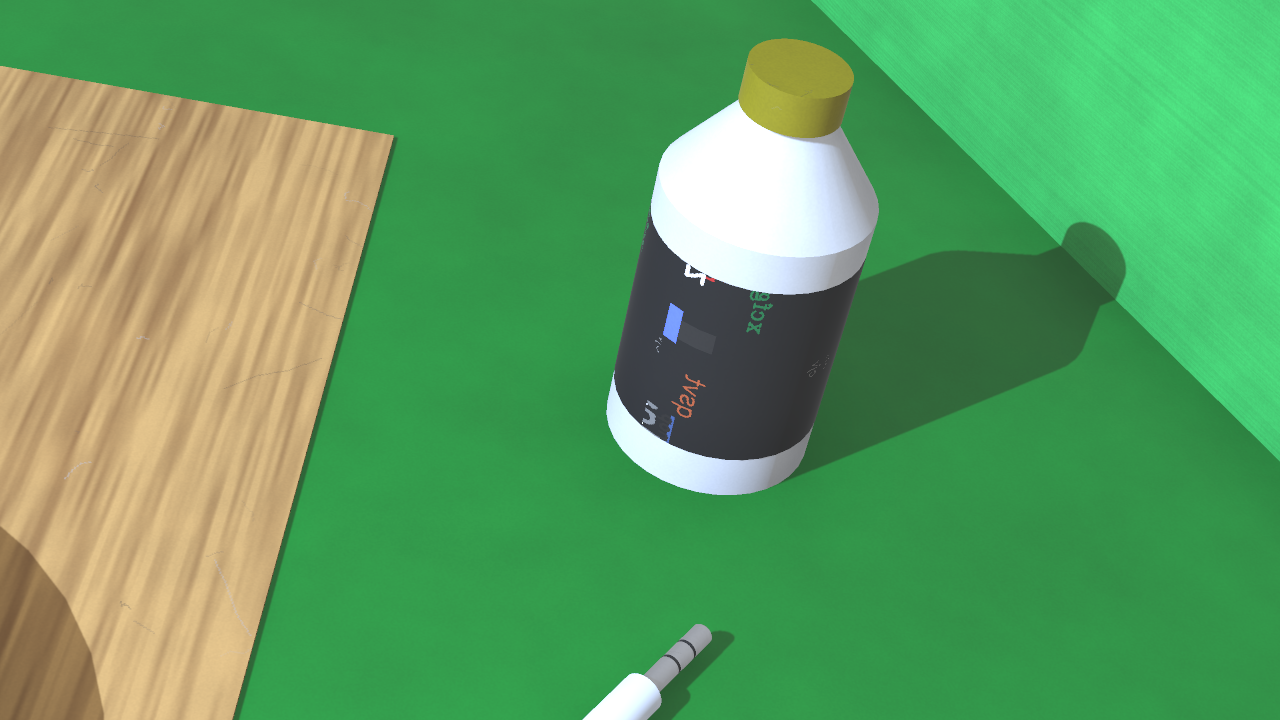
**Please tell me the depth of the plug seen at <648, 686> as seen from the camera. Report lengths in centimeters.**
52.2

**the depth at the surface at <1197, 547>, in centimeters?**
62.1

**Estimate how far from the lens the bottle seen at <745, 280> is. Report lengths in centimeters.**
54.8

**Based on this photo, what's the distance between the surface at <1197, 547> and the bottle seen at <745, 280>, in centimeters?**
18.4

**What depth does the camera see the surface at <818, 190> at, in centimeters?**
54.3

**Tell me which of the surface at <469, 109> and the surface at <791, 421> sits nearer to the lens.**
surface at <791, 421>

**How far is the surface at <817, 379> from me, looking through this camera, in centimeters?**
58.6

